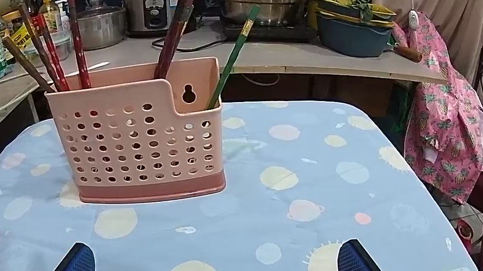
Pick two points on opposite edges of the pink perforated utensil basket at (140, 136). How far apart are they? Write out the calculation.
Actual size ~ 16.1 cm
Edges: (130, 66), (147, 201)
Size in the image = sqrt((147 - 130)**2 + (201 - 66)**2) = 136 px
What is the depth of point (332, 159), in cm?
40.4
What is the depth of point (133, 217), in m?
0.330
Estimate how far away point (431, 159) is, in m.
0.787
